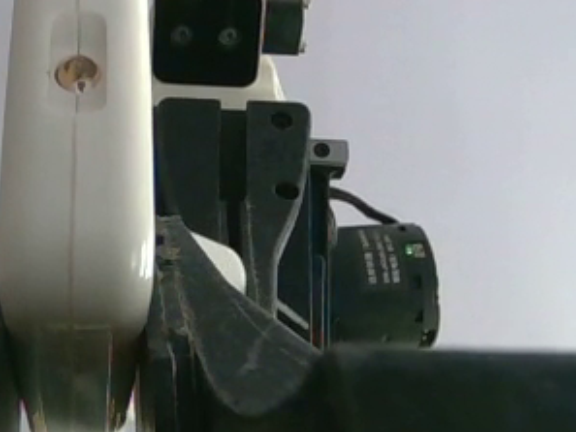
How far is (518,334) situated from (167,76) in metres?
0.77

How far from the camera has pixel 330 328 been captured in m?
0.36

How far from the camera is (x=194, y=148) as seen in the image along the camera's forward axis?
0.28 m

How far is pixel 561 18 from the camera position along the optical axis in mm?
991

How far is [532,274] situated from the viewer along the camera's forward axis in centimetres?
100.6

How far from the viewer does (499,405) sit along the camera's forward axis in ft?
0.12

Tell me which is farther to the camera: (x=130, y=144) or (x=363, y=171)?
(x=363, y=171)

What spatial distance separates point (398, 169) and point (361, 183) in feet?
0.14

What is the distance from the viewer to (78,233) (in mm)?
90

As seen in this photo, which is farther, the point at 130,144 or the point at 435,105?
the point at 435,105

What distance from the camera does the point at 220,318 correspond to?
9.4cm

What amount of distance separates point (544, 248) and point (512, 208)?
57 mm

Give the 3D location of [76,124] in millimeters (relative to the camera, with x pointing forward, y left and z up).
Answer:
(93, 24, 10)

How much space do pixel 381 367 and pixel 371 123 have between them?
0.91m

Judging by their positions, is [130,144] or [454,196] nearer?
[130,144]

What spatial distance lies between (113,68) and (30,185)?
1.7 cm

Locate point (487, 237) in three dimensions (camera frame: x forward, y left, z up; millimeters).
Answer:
(989, -210, -20)

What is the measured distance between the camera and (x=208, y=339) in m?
0.09

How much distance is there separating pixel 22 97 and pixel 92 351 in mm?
31

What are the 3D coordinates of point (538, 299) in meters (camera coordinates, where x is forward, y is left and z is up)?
(1.010, -0.264, -0.087)

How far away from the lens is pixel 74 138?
9.3cm
